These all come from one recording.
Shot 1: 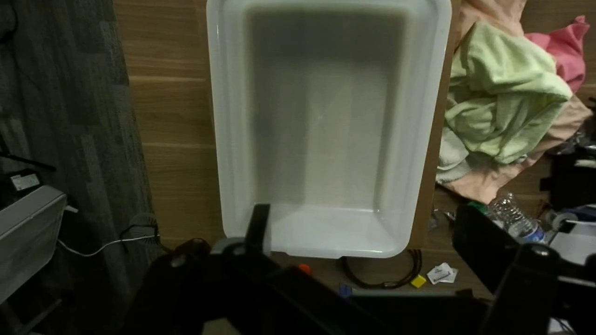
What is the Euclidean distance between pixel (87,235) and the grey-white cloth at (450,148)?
6.4 feet
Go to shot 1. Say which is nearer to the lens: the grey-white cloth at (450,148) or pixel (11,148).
the grey-white cloth at (450,148)
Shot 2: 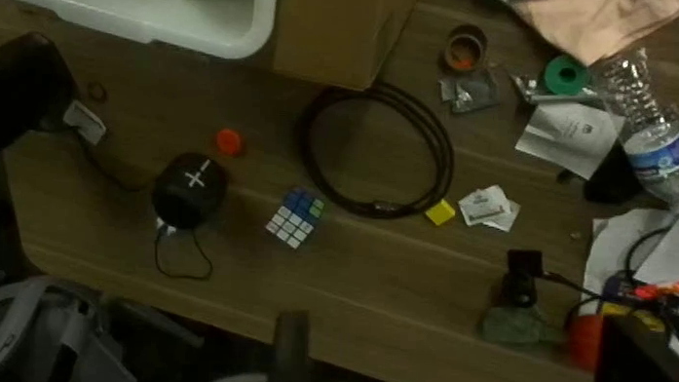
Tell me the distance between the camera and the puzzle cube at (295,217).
3.4 feet
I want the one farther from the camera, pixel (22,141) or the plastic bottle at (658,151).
pixel (22,141)
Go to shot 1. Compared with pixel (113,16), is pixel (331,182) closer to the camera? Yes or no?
yes
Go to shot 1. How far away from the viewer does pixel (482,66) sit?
2.1 feet
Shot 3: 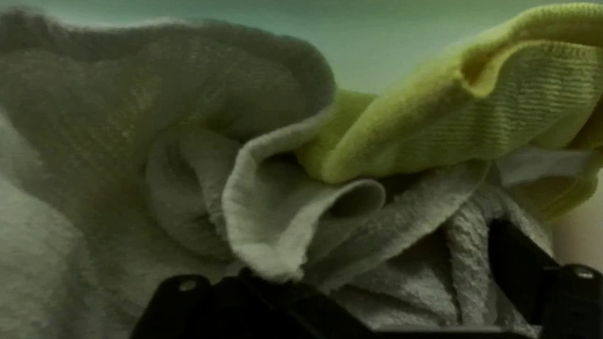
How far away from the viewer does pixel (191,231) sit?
0.5 feet
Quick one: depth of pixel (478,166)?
0.5 feet
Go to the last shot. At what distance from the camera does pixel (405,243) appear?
0.4 feet
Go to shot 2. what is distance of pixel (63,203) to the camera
4.0 feet
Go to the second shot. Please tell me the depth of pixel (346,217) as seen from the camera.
3.5 feet
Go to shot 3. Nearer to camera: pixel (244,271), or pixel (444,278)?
pixel (244,271)
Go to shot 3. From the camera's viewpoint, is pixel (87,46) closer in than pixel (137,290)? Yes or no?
yes
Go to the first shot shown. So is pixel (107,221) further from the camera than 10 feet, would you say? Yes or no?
no
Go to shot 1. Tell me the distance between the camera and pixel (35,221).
5.3 feet
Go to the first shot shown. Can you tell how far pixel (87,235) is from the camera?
6.3 feet
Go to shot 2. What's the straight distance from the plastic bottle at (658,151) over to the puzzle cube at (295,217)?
1.6 feet
